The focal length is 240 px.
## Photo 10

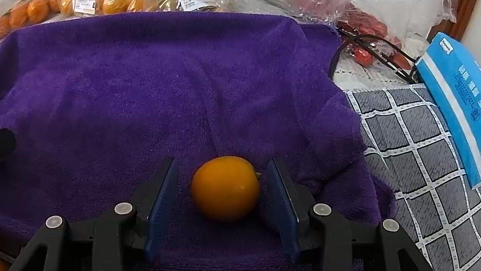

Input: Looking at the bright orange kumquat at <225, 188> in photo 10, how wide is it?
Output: 1.3 inches
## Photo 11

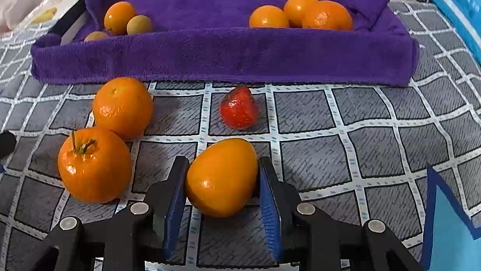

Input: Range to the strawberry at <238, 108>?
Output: 5.2 inches
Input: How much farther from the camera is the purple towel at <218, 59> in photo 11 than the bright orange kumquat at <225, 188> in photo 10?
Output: 2.0 inches
